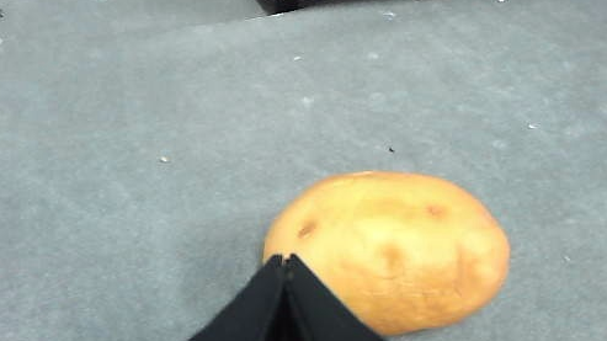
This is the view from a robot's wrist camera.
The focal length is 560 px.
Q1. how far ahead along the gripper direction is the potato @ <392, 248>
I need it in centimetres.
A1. 6.5 cm

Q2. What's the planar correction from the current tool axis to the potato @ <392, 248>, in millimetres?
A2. Right 36 mm, down 25 mm

